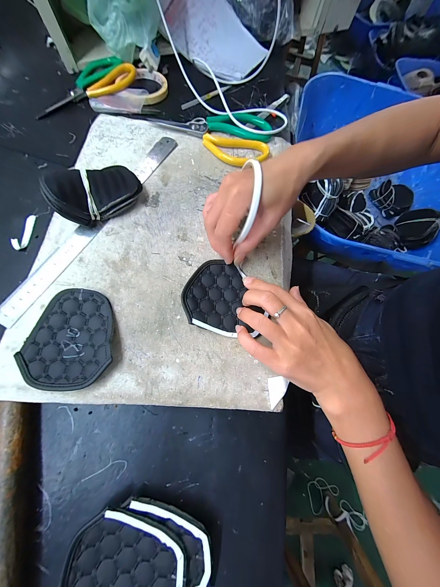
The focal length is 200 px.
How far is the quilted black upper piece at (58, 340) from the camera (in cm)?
21.1
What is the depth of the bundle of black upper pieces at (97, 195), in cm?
25.2
